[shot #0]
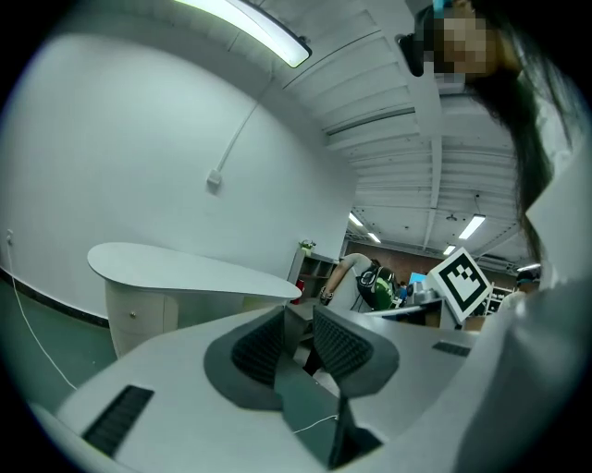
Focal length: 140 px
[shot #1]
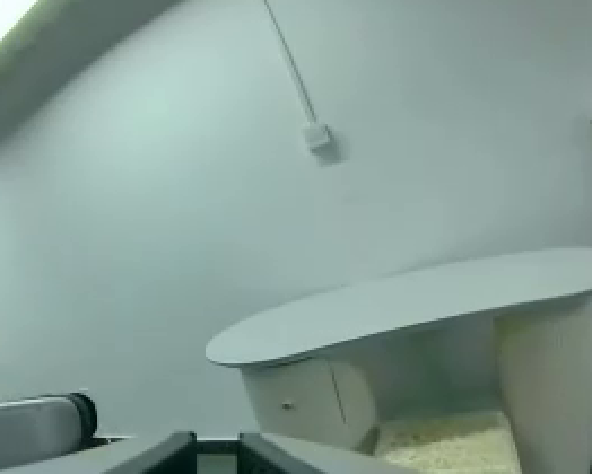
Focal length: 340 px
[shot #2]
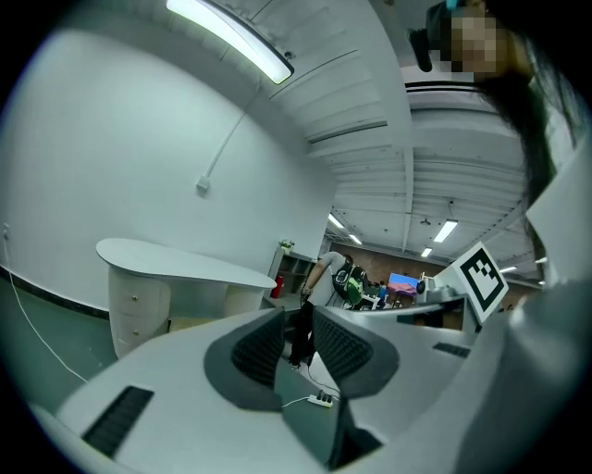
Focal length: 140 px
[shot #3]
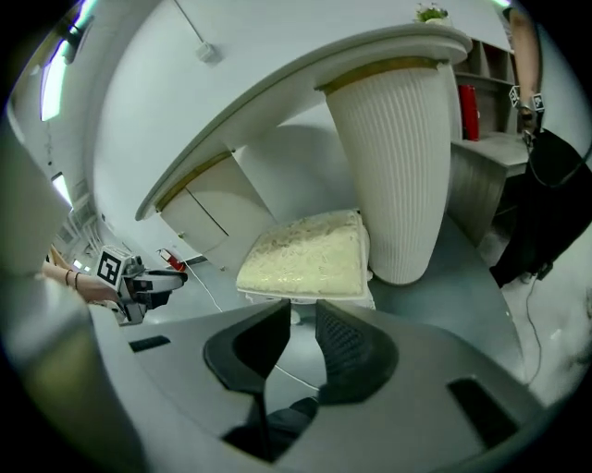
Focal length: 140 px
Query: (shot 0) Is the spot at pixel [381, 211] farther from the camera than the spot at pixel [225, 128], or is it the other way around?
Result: the spot at pixel [381, 211]
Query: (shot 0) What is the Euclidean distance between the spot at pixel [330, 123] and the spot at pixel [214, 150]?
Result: 1.484 m
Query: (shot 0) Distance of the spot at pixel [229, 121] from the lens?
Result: 0.859 m
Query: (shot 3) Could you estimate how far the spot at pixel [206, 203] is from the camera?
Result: 0.410 m
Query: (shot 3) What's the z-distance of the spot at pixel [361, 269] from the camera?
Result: 0.255 m
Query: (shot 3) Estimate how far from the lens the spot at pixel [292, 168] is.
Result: 0.799 m
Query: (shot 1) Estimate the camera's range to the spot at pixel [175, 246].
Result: 1.445 m
